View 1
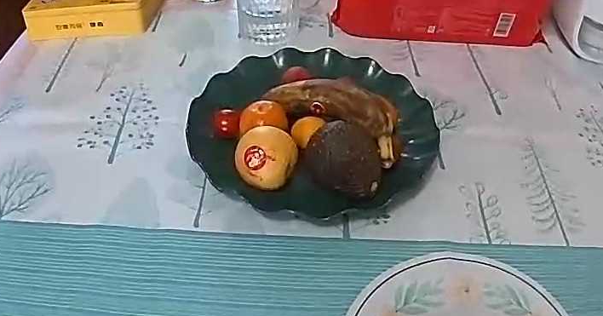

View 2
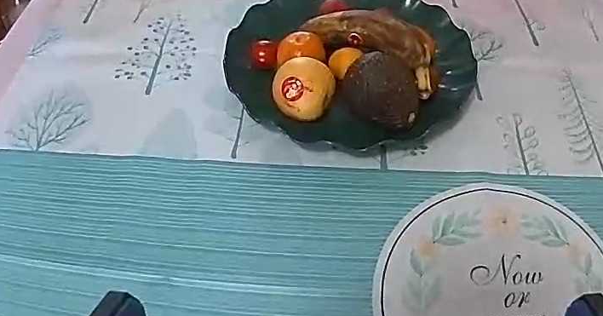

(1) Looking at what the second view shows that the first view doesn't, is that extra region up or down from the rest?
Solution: down
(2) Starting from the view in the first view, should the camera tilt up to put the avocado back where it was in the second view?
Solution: no
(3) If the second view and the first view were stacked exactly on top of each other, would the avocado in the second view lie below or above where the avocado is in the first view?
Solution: above
